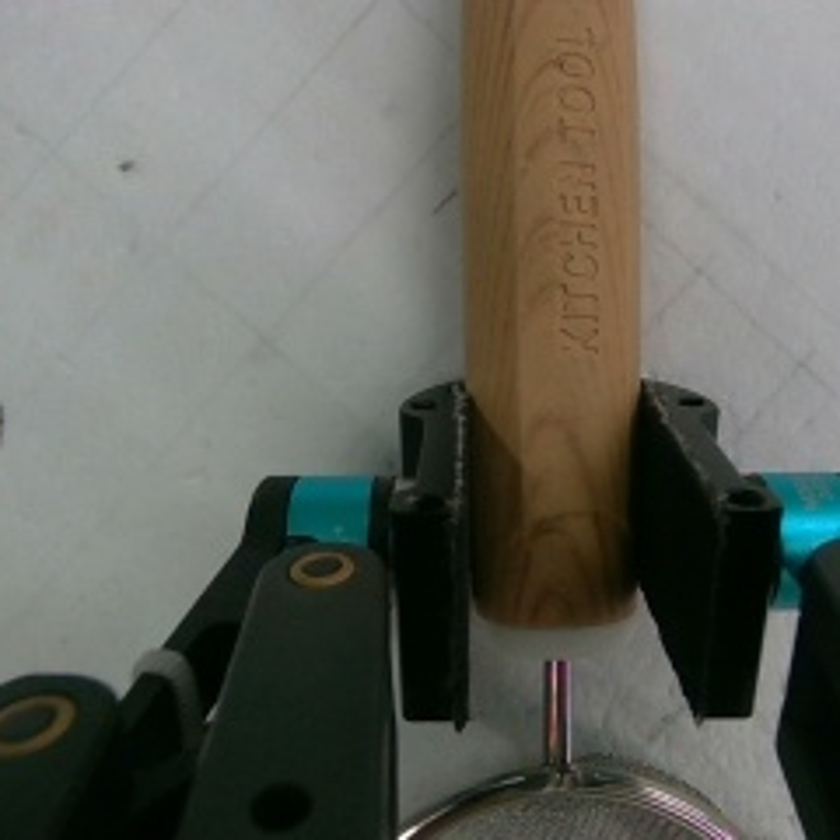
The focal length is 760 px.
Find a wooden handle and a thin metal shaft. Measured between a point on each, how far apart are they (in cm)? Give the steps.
Wooden handle: at (547, 47), depth ≈ 8.3 cm
Thin metal shaft: at (558, 670), depth ≈ 9.2 cm
Gap across the image ≈ 7.1 cm
Depth gap = 9.2 − 8.3 = 0.9 cm
Straight-line distance = √(gap across the image² + depth gap²) = √(7.1² + 0.9²) = 7.2 cm
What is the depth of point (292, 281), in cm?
10.6
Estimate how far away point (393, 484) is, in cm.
8.1
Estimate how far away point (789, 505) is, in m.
0.08
